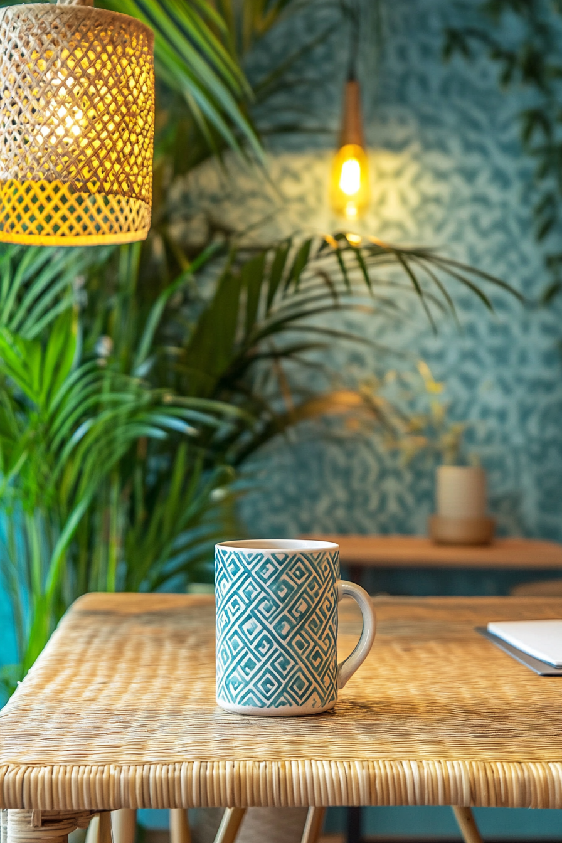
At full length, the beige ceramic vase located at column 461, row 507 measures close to 13.1cm.
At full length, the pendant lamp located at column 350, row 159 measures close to 25.1cm.
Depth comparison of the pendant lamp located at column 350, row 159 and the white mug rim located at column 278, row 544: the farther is the pendant lamp.
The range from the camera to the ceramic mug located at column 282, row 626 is 83.5cm.
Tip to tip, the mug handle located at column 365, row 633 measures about 7.0cm.
